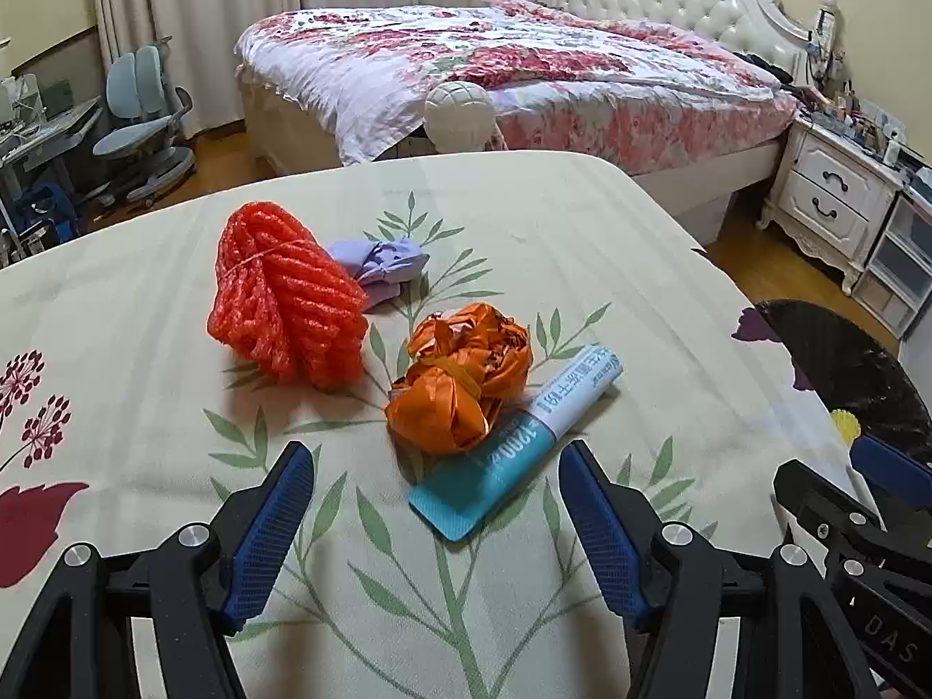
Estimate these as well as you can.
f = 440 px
[INFO] the scrunched orange plastic bag at (473, 359) longest dimension: 5.3 cm.
[INFO] required jaw opening for the scrunched orange plastic bag at (473, 359): 3.8 cm.
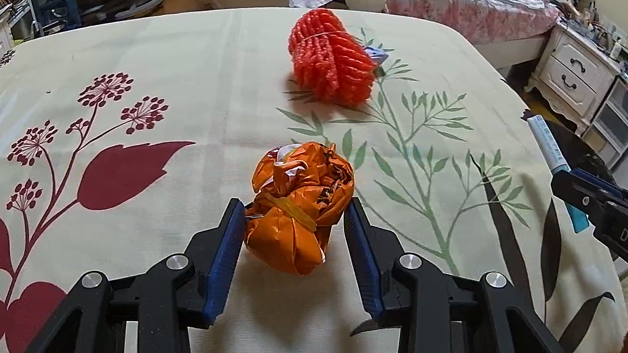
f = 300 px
[INFO] required jaw opening for the orange plastic bag at (303, 184): 3.7 cm.
